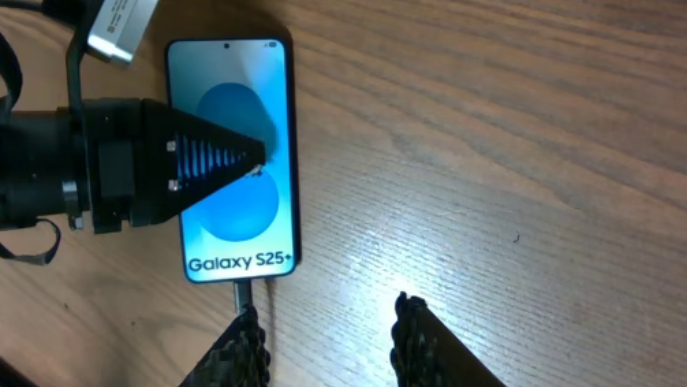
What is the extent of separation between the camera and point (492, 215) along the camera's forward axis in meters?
0.250

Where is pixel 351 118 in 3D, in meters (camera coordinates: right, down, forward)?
(0.005, -0.046, 0.271)

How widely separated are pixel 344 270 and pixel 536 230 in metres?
0.118

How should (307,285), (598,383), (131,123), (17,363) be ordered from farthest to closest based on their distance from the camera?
(17,363), (307,285), (598,383), (131,123)

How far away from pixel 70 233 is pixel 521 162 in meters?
0.395

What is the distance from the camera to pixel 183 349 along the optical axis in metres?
0.373

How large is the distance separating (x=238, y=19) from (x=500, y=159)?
0.187 m

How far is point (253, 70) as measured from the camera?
0.269 metres

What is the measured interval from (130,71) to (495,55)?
267 millimetres

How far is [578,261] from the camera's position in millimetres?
238

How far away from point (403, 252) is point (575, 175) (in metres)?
0.103

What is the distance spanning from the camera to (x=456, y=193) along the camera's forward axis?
255 mm

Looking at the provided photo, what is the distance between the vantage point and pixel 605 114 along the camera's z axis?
22.0cm

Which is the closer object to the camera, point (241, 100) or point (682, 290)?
point (682, 290)

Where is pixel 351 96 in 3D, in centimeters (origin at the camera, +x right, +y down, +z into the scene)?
(0.5, -5.9, 26.8)

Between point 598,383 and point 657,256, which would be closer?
point 657,256

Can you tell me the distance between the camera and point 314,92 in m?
0.277

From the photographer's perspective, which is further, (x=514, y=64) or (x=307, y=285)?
(x=307, y=285)

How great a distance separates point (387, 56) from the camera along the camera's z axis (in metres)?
0.255

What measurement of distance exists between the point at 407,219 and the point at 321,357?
0.123 meters

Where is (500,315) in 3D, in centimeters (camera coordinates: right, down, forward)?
(8.9, 6.9, 26.0)

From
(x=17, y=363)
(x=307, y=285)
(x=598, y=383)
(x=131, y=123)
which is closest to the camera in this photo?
(x=131, y=123)

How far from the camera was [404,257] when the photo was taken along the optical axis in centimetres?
27.6
